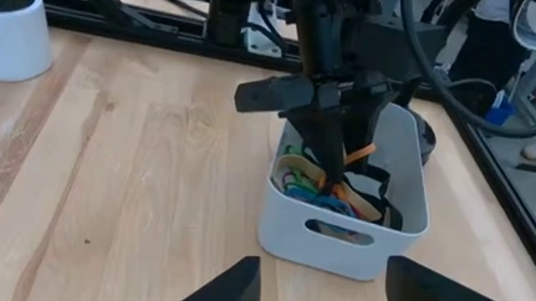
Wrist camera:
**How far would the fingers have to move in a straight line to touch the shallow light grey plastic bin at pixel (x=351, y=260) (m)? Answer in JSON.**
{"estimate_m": 0.245}

